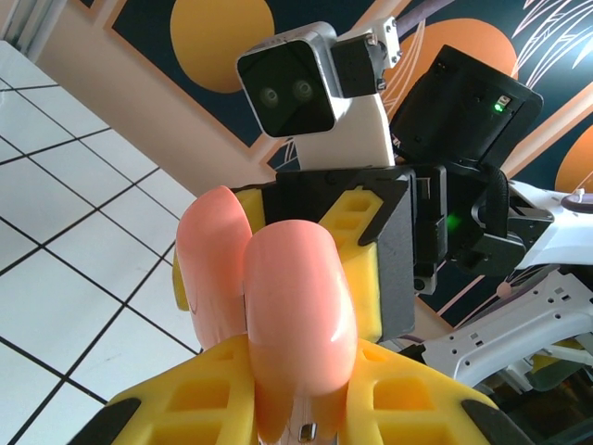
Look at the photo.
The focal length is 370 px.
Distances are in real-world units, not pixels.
Input: Distance of pixel (498,198) relative to pixel (119,208)?
Output: approximately 44.5cm
Input: What is the distance between the camera and pixel (18,394)?
Output: approximately 27.0cm
Input: Depth-wise, which is further back, pixel (498,198) or pixel (60,272)?
Output: pixel (60,272)
Input: What's the z-distance of pixel (119,208) from the camera?
Output: approximately 48.8cm
Input: Estimate the distance between the camera and pixel (119,340).
Output: approximately 35.7cm
